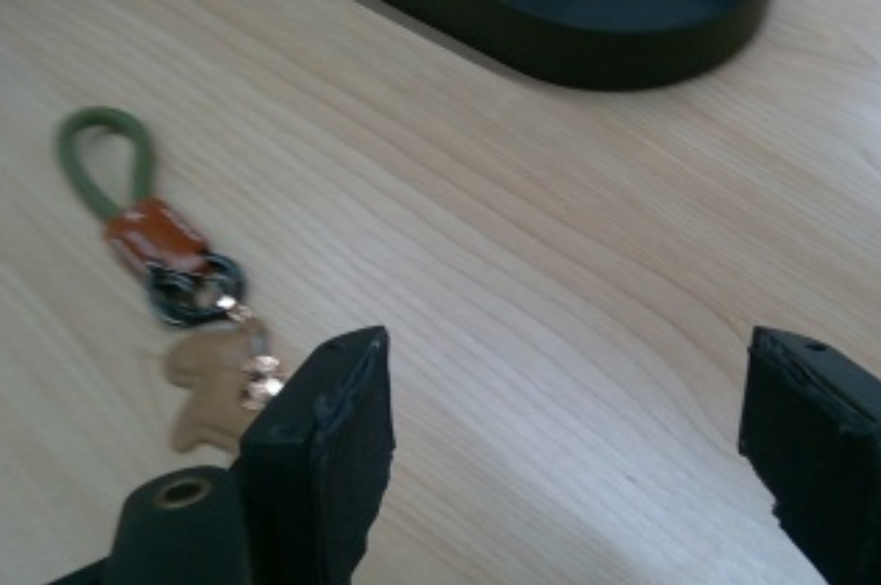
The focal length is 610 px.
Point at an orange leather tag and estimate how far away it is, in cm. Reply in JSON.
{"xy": [151, 238], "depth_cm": 21.5}
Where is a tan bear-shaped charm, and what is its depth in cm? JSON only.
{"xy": [218, 363], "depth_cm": 20.4}
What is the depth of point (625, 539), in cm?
17.6
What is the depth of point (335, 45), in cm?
27.4
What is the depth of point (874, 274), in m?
0.213
